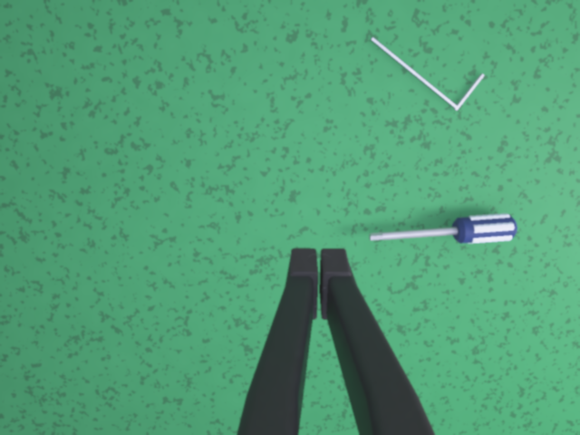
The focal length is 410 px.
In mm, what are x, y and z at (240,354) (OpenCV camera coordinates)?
(-44, 123, 363)

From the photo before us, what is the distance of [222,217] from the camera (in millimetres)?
325

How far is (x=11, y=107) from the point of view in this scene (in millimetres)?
293

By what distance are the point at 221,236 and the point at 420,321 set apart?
0.628 ft

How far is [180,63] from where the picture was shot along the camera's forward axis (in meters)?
0.290

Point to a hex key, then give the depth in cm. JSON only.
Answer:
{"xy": [424, 81], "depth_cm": 30.0}

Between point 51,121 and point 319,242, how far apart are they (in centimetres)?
22.2

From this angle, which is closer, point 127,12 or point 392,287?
point 127,12

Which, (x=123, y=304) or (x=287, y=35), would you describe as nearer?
(x=287, y=35)

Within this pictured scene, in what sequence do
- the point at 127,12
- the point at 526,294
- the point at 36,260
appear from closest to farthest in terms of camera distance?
the point at 127,12, the point at 36,260, the point at 526,294

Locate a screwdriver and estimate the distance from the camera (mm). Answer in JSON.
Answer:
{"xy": [463, 229], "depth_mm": 317}

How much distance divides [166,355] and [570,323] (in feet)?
1.207

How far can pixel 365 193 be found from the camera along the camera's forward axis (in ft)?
1.068

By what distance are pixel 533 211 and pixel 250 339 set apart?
26.4cm

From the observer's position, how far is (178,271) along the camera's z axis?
0.337 metres

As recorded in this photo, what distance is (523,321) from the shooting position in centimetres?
36.9

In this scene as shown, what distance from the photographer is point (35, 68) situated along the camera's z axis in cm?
28.6

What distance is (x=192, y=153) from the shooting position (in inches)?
12.17

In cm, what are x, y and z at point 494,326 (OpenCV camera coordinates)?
(18.6, 9.9, 36.9)
